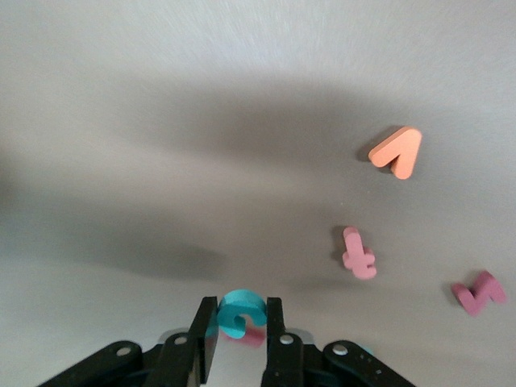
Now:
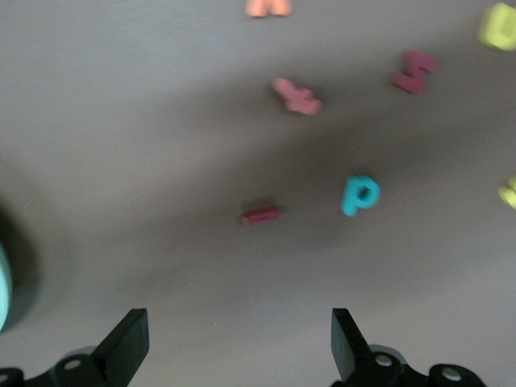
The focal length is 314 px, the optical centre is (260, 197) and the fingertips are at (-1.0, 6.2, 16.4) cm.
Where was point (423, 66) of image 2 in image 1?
[492, 295]
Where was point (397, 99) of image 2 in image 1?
[444, 309]
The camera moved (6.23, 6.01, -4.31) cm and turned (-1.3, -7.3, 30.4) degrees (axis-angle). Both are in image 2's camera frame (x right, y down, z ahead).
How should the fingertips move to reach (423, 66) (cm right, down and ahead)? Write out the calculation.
Match in image 1: (492, 295)
Lens distortion: small
Corrected for the turn = (492, 295) rotated by (1.3, 7.3, -30.4) degrees = (578, 142)
Shift in x = 578 - 423 = 155 px
Pixels from centre = 578 - 260 = 318 px
Depth = (focal length * move right - pixels from centre * move ahead) / shift = (314 * 6.23 - 318 * (-4.31)) / 155 = (1956.22 - (-1370.58)) / 155 = 3326.8 / 155 = 21.5 cm
Right of the camera: about 11.3 cm
Down from the camera: about -9.1 cm
Offset = (right, down, depth) - fingertips = (11.3, -9.1, 21.5) - (-1.0, 6.2, 16.4) = (12.3, -15.3, 5.1) cm
Between the fingers? no
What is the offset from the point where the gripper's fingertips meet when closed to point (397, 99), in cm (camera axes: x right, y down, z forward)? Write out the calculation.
Match in image 1: (444, 309)
Lens distortion: small
Corrected for the turn = (444, 309) rotated by (1.3, 7.3, -30.4) degrees = (534, 183)
Shift in x = 534 - 397 = 137 px
Pixels from centre = 534 - 260 = 274 px
Depth = (focal length * move right - pixels from centre * move ahead) / shift = (314 * 6.23 - 274 * (-4.31)) / 137 = (1956.22 - (-1180.94)) / 137 = 3137.16 / 137 = 22.9 cm
Right of the camera = (x - centre x) * depth / focal length = (397 - 260) * 22.9 / 314 = 10.0 cm
Down from the camera = (y - centre y) * depth / focal length = (99 - 197) * 22.9 / 314 = -7.1 cm
Offset = (right, down, depth) - fingertips = (10.0, -7.1, 22.9) - (-1.0, 6.2, 16.4) = (11.0, -13.3, 6.5) cm
Between the fingers? no
